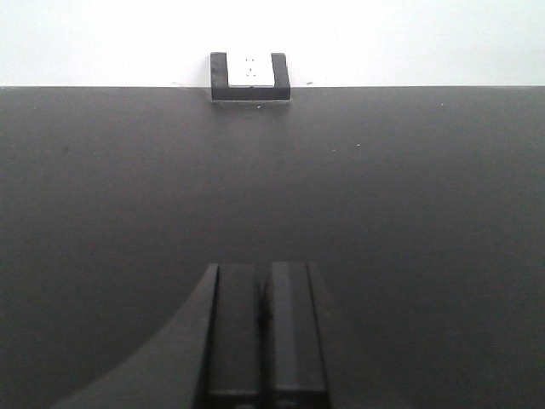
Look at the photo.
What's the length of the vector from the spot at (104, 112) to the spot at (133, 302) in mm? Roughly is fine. 444
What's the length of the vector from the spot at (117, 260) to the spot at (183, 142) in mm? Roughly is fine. 263
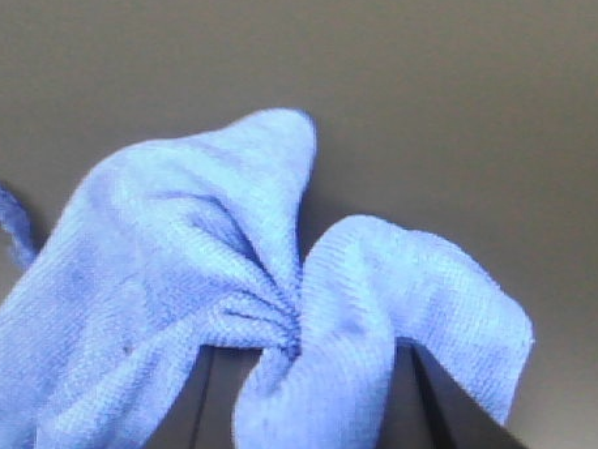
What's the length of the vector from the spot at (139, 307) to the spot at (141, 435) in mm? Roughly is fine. 30
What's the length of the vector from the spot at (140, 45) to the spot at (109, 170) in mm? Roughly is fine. 57
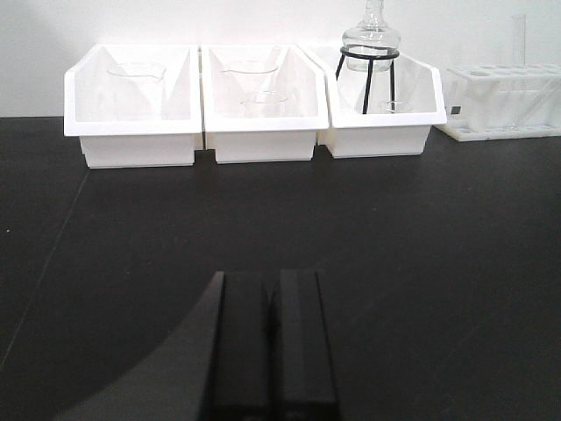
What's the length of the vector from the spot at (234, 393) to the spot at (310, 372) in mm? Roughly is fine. 14
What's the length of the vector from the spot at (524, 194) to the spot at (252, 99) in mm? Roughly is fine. 411
